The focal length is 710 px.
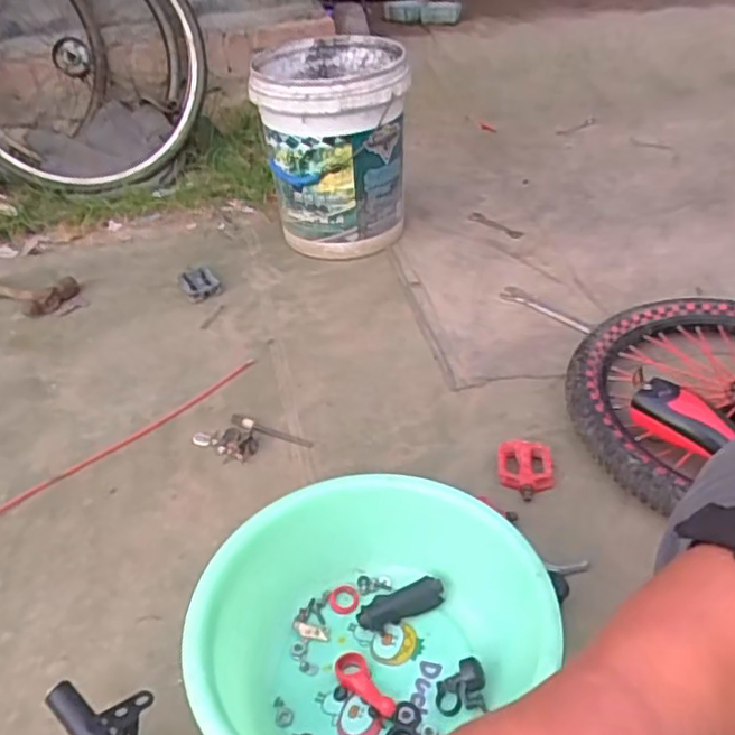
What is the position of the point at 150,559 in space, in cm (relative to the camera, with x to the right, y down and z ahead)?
(-27.7, 24.5, 90.6)

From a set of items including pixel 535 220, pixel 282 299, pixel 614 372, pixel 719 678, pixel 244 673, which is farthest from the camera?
pixel 535 220

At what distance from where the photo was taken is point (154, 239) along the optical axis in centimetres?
163.0

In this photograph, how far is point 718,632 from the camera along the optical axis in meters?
0.242

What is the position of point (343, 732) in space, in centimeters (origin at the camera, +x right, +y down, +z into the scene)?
(-2.4, 36.9, 72.0)

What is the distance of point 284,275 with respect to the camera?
1.449 metres

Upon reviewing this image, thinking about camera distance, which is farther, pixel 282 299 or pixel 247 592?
pixel 282 299

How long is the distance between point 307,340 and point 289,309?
0.303 feet

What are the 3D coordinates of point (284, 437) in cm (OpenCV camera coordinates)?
(-12.4, 10.4, 105.8)

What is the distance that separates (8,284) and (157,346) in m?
0.398

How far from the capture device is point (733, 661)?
0.239 m

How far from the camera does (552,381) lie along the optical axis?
3.756 feet

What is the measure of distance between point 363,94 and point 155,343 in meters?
0.591

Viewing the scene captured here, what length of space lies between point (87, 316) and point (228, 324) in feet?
0.912

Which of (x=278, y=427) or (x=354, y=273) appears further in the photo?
(x=354, y=273)

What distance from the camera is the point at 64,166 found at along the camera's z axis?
5.990 feet

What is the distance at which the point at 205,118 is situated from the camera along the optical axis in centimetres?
209.3

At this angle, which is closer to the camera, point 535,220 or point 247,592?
point 247,592

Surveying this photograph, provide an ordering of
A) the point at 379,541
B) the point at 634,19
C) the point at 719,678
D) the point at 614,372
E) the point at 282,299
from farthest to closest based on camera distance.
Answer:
the point at 634,19
the point at 282,299
the point at 614,372
the point at 379,541
the point at 719,678

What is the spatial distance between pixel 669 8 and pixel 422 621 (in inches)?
77.86

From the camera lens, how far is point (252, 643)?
777mm

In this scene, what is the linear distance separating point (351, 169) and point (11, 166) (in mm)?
917

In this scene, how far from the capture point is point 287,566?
81.6 cm
